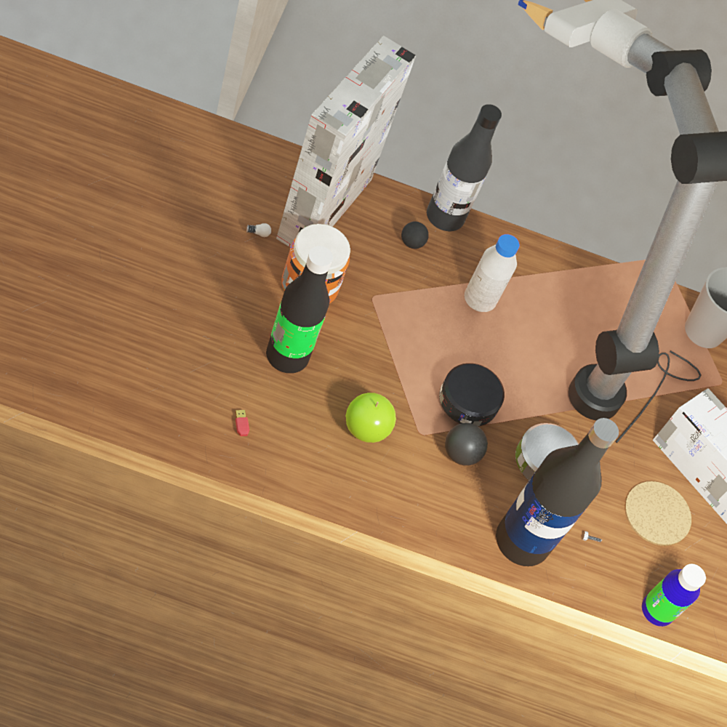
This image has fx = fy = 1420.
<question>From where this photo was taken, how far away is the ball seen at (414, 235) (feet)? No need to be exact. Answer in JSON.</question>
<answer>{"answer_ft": 7}</answer>
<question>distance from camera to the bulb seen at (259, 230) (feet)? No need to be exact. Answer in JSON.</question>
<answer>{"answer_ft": 7}</answer>
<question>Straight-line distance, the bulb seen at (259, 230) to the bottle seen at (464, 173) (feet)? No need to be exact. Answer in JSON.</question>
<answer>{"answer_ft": 1}</answer>
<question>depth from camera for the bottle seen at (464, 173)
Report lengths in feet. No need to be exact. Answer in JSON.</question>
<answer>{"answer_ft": 7}</answer>
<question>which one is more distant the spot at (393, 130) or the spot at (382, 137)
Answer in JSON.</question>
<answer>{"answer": "spot at (393, 130)"}</answer>
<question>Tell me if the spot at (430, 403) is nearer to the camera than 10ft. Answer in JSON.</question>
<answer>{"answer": true}</answer>
